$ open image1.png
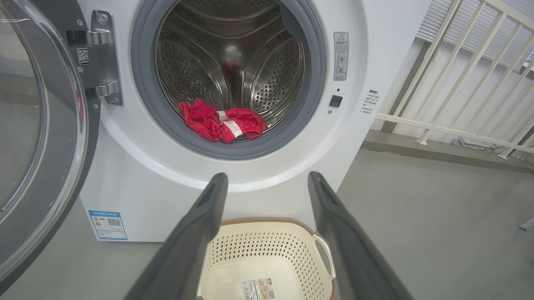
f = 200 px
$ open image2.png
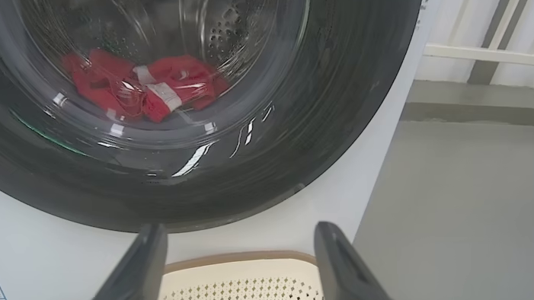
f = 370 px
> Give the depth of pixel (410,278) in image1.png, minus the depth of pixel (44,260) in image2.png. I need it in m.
0.217 m
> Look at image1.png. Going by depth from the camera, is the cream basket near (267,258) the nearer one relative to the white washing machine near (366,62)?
No
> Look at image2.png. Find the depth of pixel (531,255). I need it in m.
0.896 m
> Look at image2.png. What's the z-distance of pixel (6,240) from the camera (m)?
0.429 m
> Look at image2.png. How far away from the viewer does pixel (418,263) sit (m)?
0.790 m
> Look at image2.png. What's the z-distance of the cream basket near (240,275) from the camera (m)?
0.526 m
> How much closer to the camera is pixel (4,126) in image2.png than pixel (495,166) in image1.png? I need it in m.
1.216 m
